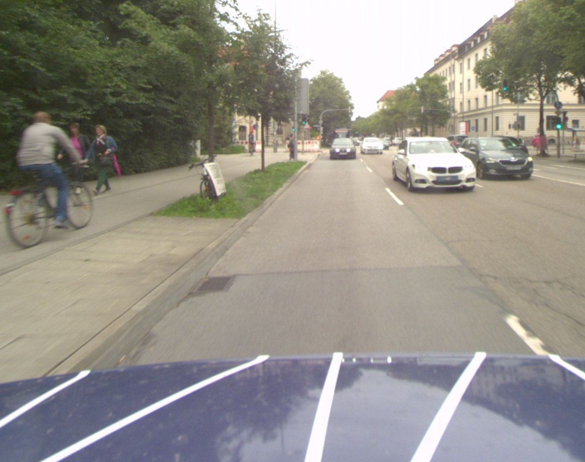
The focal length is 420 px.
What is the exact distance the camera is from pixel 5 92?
1123cm

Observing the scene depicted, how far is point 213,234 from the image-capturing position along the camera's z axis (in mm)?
7304

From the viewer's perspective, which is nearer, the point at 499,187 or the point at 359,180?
the point at 499,187

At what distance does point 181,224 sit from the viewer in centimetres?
793

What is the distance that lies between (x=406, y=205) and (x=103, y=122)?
9016 millimetres

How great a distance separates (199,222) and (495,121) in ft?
226

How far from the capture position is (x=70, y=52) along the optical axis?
1241 cm

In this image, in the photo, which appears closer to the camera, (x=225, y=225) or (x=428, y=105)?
(x=225, y=225)

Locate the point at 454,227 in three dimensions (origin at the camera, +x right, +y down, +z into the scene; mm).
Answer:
(3126, -66, 7954)

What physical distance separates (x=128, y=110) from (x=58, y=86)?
3750mm

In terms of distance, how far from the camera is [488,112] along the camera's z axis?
220 feet

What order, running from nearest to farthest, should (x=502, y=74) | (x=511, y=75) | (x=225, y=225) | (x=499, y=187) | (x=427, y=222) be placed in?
(x=225, y=225), (x=427, y=222), (x=499, y=187), (x=511, y=75), (x=502, y=74)

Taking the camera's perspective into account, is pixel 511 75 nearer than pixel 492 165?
No

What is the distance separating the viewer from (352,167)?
24.2 meters

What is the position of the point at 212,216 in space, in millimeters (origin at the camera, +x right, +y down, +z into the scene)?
(-1474, -324, 8318)

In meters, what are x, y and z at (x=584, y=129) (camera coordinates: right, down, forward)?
(45.43, -15.08, 59.23)

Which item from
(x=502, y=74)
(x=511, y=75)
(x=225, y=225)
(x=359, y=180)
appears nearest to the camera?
(x=225, y=225)

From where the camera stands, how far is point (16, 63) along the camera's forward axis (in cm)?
1010

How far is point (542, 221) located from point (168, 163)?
1524 centimetres

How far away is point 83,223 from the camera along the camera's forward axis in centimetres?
695

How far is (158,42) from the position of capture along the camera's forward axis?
7.56 m

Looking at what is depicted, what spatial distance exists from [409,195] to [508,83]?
23228 mm

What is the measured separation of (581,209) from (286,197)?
24.6ft
